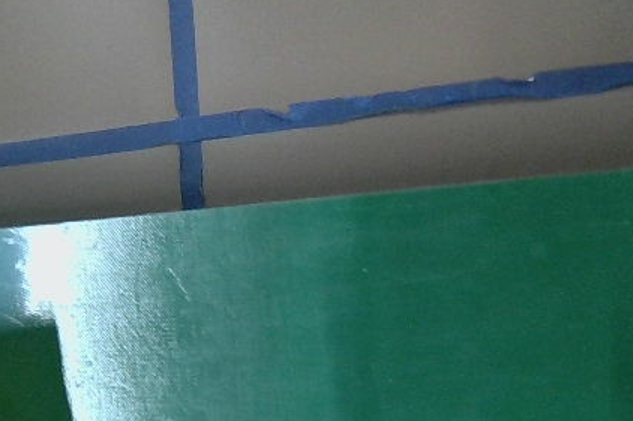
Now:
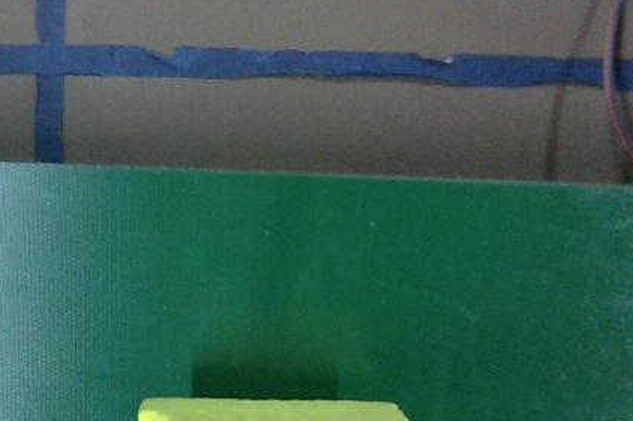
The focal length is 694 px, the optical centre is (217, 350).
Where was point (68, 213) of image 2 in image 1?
[218, 246]
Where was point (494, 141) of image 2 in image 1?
[582, 143]
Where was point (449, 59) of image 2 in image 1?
[531, 78]
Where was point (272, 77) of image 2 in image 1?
[373, 117]
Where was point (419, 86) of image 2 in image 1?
[506, 105]
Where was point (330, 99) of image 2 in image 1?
[427, 128]
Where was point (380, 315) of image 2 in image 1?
[484, 301]
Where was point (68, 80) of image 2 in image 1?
[204, 144]
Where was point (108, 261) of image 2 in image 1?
[252, 280]
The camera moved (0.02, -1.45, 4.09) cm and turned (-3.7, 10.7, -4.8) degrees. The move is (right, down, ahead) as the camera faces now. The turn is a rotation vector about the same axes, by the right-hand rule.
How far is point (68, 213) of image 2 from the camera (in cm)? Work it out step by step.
Match in image 1: (218, 246)
Lens distortion: small
Without the rotation = (218, 246) rotated by (3.7, -10.7, 4.8) degrees = (97, 192)
Parallax in x = 97 - 68 = 29 px
Pixels from centre = 97 - 217 = -120 px
Depth = (focal length * move right - pixels from centre * move ahead) / parallax = (694 * 0.02 - (-120) * 4.09) / 29 = (13.88 - (-490.8)) / 29 = 504.68 / 29 = 17.4 cm
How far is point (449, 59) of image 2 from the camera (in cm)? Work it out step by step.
Match in image 1: (531, 78)
Lens distortion: small
Without the rotation = (531, 78) rotated by (3.7, -10.7, 4.8) degrees = (413, 66)
Parallax in x = 413 - 449 = -36 px
Pixels from centre = 413 - 217 = 196 px
Depth = (focal length * move right - pixels from centre * move ahead) / parallax = (694 * 0.02 - 196 * 4.09) / (-36) = (13.88 - 801.64) / (-36) = -787.76 / (-36) = 21.9 cm
